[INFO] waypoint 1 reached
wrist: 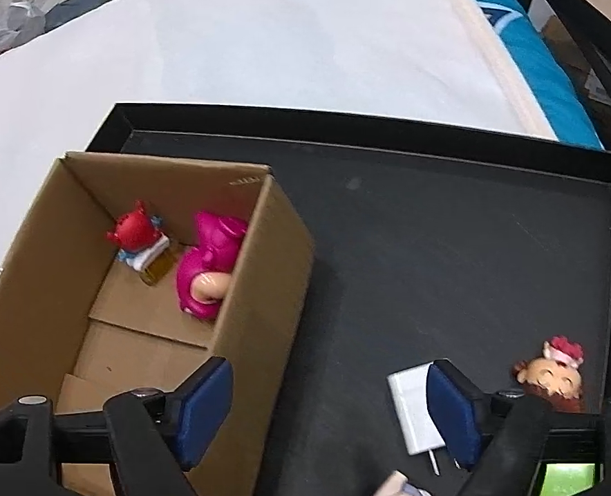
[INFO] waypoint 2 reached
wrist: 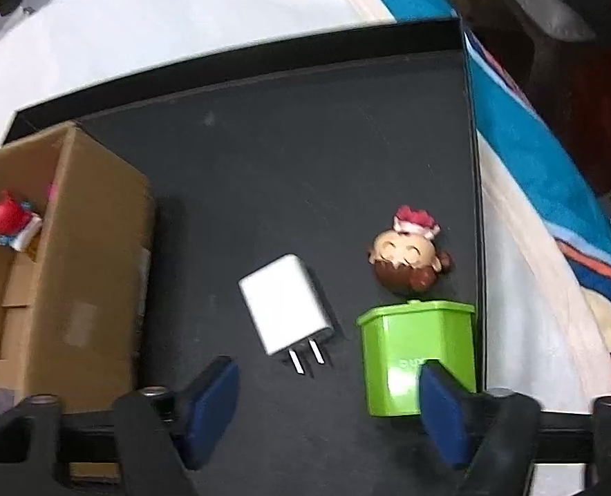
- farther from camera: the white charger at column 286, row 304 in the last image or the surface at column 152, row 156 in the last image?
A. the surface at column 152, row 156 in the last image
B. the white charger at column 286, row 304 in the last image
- A. the surface at column 152, row 156 in the last image
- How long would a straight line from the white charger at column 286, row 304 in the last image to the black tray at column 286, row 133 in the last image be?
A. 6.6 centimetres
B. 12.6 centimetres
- B. 12.6 centimetres
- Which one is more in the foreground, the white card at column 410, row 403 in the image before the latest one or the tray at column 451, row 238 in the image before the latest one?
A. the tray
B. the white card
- B. the white card
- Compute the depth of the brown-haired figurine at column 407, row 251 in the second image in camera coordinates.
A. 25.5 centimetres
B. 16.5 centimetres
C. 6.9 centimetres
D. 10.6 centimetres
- A. 25.5 centimetres
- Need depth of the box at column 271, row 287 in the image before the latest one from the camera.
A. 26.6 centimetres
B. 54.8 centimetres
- A. 26.6 centimetres
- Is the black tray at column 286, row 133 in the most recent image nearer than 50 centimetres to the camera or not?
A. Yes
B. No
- A. Yes
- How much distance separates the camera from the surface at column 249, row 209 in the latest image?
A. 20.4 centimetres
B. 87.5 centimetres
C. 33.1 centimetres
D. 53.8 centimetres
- C. 33.1 centimetres
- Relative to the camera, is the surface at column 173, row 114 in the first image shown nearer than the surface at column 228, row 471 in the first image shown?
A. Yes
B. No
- B. No
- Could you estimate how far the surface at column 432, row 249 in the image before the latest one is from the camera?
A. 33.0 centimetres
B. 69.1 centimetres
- A. 33.0 centimetres
